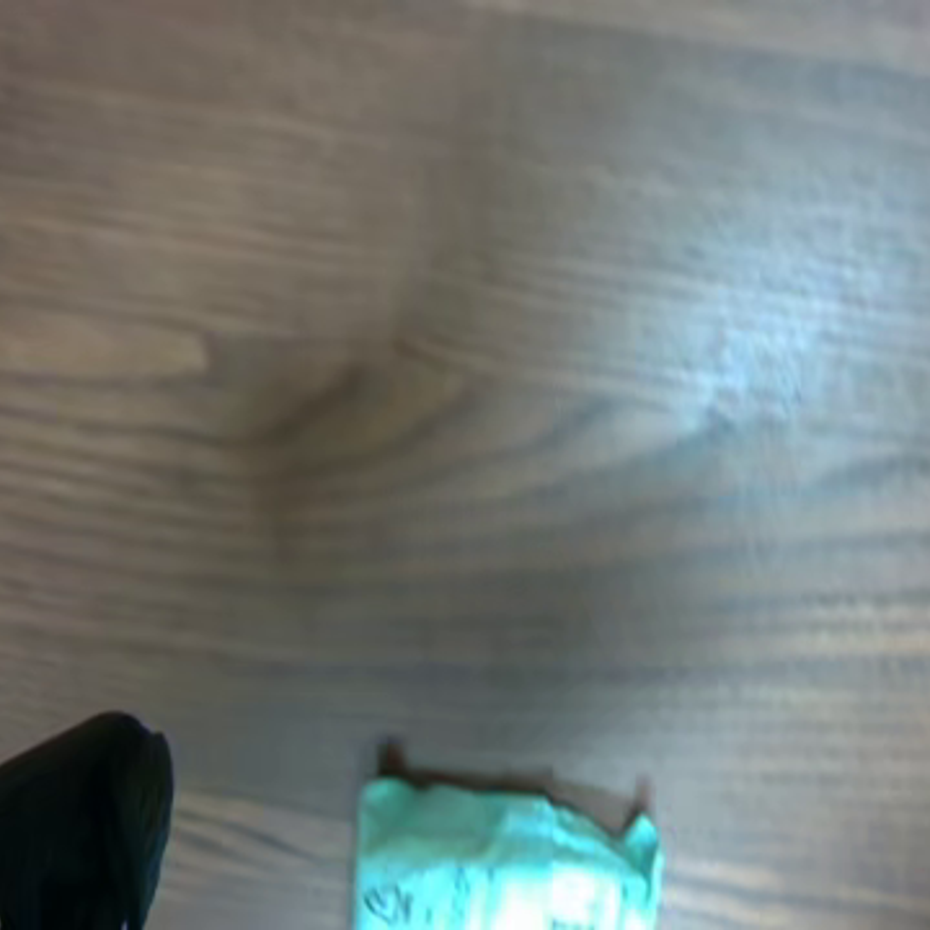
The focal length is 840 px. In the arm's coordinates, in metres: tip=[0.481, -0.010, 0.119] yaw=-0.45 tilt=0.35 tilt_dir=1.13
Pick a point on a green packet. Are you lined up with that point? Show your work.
Green packet: at (481, 861)
Where the gripper would land: (553, 548)
Error right in the picture ≈ -0.018 m
Error up in the picture ≈ -0.076 m
Picture right, in the arm's axes = (cos(yaw), sin(yaw)) = (cos(-0.45), sin(-0.45)) = (0.900, -0.435)
Picture up, in the arm's axes = (-sin(yaw), cos(yaw)) = (0.435, 0.900)
Move = error right * picture right + error up * picture up = -0.018 * (0.900, -0.435) + (-0.076) * (0.435, 0.900) = (-0.049, -0.061) m
New position = tip + move = (0.481, -0.010) + (-0.049, -0.061) = (0.432, -0.071) m
Length of the move = sqrt((-0.049)^2 + (-0.061)^2) = 0.078 m
Lined up (within 0.02 m)? 0.078 >= 0.02, so no
